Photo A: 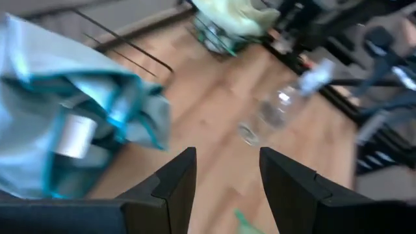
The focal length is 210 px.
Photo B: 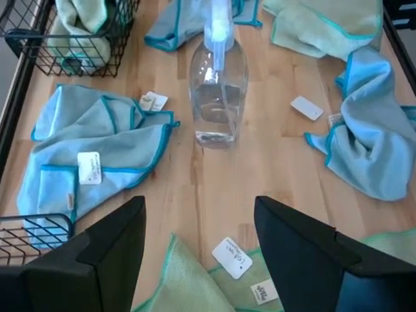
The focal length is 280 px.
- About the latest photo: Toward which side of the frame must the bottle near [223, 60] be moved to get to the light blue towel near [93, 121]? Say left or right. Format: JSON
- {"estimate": "left"}
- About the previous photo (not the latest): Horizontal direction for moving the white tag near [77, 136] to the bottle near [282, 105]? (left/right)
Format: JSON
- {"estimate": "right"}
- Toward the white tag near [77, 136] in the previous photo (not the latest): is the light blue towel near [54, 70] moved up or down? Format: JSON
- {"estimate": "down"}
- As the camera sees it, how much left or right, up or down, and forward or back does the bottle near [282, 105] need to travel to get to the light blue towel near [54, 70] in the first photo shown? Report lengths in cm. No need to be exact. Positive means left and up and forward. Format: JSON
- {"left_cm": 31, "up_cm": 2, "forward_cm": -20}
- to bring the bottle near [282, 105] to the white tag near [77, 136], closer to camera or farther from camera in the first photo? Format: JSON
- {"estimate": "closer"}
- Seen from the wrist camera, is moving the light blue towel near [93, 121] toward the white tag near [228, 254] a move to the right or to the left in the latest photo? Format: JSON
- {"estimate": "right"}
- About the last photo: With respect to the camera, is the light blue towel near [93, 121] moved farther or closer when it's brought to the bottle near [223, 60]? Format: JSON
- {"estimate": "closer"}
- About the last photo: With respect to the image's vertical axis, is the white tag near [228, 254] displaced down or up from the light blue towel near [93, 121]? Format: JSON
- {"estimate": "down"}
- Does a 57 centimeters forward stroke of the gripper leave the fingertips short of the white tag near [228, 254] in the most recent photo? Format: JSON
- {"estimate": false}
